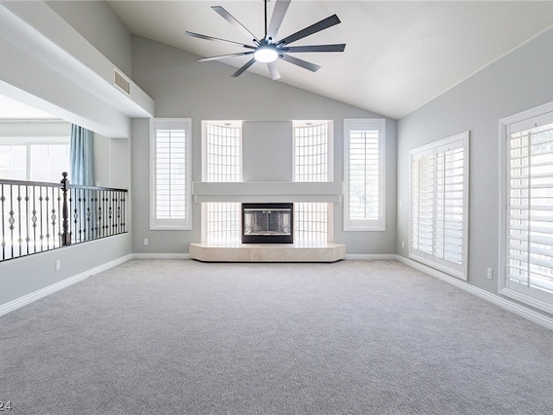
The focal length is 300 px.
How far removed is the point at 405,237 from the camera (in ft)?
19.1

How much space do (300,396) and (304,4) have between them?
406 centimetres

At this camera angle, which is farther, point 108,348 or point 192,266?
point 192,266

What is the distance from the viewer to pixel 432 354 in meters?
2.34

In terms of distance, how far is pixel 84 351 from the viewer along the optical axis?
2242 millimetres

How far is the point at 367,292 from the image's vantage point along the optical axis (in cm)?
390

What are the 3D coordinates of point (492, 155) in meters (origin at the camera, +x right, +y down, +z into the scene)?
(2.52, -0.61, 3.65)

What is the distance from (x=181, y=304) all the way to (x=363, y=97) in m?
4.70

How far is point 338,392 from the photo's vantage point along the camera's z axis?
184cm

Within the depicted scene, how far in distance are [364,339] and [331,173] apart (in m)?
4.06

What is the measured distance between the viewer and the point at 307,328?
8.99 feet

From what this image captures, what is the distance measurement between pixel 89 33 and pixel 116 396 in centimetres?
492

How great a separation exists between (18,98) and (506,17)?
17.5 ft

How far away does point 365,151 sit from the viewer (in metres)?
6.17

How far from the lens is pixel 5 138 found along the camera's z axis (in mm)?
6903

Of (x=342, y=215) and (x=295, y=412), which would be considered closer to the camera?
(x=295, y=412)

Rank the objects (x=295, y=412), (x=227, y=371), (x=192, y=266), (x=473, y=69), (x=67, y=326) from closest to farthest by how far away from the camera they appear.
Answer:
(x=295, y=412)
(x=227, y=371)
(x=67, y=326)
(x=473, y=69)
(x=192, y=266)

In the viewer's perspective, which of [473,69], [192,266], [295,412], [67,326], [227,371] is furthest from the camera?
[192,266]

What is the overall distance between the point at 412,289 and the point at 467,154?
75.2 inches

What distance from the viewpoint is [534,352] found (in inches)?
95.4

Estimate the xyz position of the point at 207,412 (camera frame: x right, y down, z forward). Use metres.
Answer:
(-0.38, 1.12, 1.62)

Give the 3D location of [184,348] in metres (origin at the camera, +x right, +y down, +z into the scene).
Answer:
(-0.72, 1.10, 2.32)

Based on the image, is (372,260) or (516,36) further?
(372,260)
